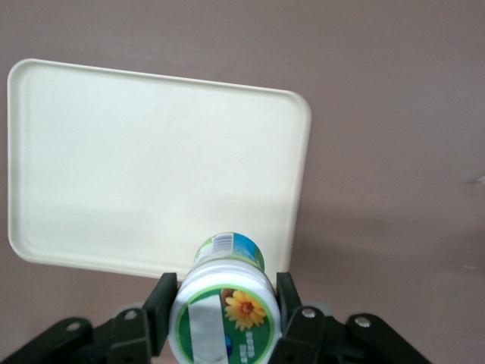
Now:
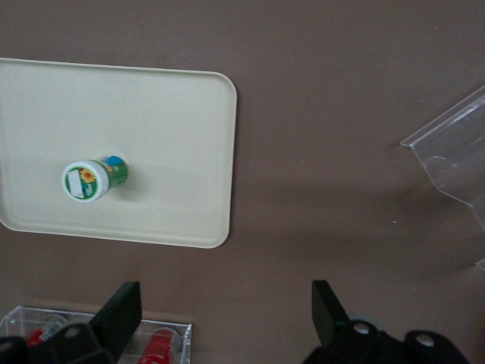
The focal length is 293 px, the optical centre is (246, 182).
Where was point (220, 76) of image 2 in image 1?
[292, 95]
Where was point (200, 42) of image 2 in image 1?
[270, 57]
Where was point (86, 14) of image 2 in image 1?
[143, 17]
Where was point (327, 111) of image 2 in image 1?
[405, 140]
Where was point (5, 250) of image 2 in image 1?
[13, 283]
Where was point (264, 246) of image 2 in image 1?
[322, 288]
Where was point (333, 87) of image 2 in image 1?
[413, 115]
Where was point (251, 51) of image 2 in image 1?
[326, 71]
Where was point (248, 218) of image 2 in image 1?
[307, 256]
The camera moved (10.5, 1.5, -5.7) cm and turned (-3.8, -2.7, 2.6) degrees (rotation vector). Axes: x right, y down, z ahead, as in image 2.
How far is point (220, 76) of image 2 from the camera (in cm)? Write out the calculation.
Match in image 1: (292, 95)
Lens distortion: small
Corrected for the turn = (292, 95) rotated by (3.8, 2.7, -2.6) degrees = (303, 70)
Shift in x = 303 − 220 = 83 px
Pixels from centre = 303 − 246 = 57 px
Depth = (focal length × move right − pixels from centre × move ahead) ÷ shift = (293 × 10.5 − 57 × (-5.7)) ÷ 83 = (3076.5 − (-324.9)) ÷ 83 = 3401.4 ÷ 83 = 41.0 cm
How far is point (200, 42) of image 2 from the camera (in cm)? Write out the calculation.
Match in image 1: (270, 57)
Lens distortion: small
Corrected for the turn = (270, 57) rotated by (3.8, 2.7, -2.6) degrees = (279, 31)
Shift in x = 279 − 200 = 79 px
Pixels from centre = 279 − 246 = 33 px
Depth = (focal length × move right − pixels from centre × move ahead) ÷ shift = (293 × 10.5 − 33 × (-5.7)) ÷ 79 = (3076.5 − (-188.1)) ÷ 79 = 3264.6 ÷ 79 = 41.3 cm
